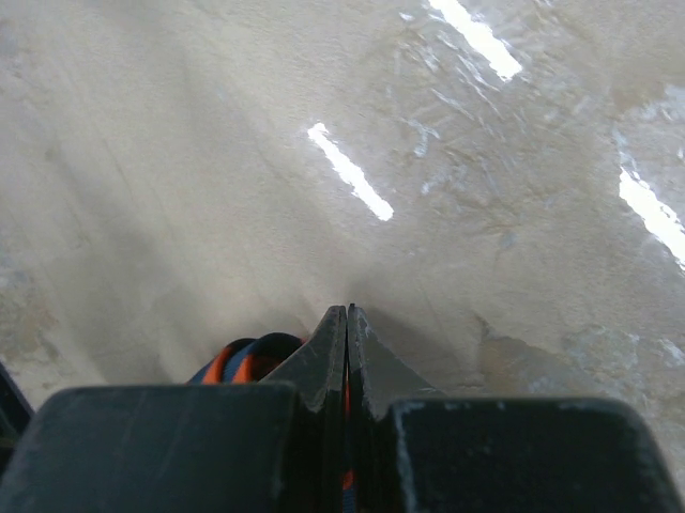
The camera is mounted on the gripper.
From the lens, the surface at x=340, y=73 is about 0.14 meters away.
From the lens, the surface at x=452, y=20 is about 0.12 meters away.
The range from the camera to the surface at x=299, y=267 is 0.16 meters.
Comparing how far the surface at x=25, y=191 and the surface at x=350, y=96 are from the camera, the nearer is the surface at x=350, y=96.
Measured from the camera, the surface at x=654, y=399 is 0.12 meters away.
